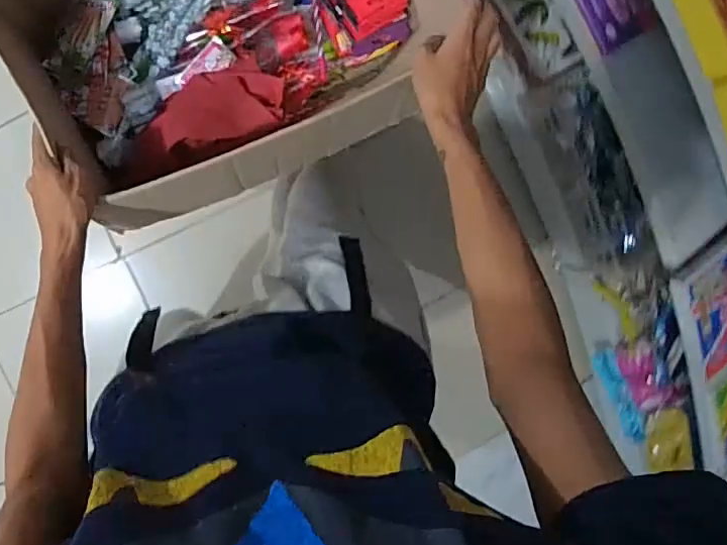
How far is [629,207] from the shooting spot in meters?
1.26

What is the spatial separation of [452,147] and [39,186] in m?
0.38

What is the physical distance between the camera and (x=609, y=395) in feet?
4.58

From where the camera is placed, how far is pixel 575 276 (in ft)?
4.74

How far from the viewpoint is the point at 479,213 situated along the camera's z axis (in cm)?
50.9

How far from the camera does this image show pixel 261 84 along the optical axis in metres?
0.75

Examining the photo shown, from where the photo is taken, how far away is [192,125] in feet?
2.32

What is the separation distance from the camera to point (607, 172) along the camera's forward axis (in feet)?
4.12

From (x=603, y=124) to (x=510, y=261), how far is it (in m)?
0.92

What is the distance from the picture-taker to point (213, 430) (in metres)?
0.39

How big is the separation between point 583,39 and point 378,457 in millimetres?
899

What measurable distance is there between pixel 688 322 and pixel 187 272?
1.07 m

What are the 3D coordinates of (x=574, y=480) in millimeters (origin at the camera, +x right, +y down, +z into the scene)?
(126, 119, 330)

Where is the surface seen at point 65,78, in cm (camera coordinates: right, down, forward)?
(-39.2, -25.9, 73.3)

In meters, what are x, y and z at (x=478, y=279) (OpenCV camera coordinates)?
(0.093, 0.007, 0.497)

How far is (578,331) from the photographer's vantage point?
150.7 cm
